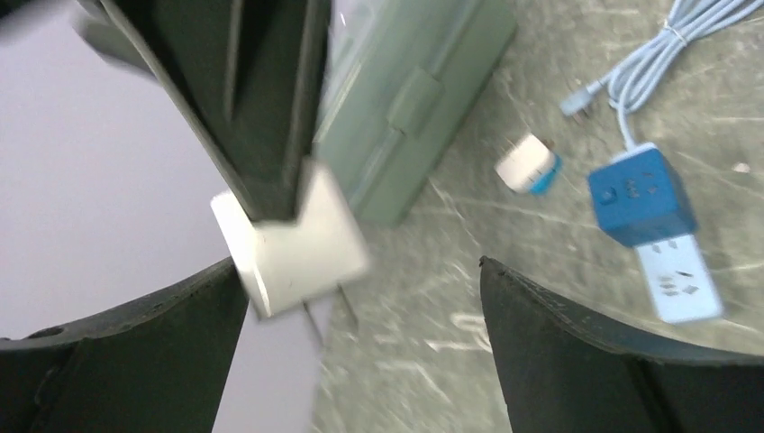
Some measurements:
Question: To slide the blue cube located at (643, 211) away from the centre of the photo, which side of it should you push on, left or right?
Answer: left

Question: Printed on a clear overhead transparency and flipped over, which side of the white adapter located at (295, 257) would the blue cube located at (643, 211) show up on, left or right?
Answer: left

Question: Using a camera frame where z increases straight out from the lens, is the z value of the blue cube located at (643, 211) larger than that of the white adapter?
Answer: yes

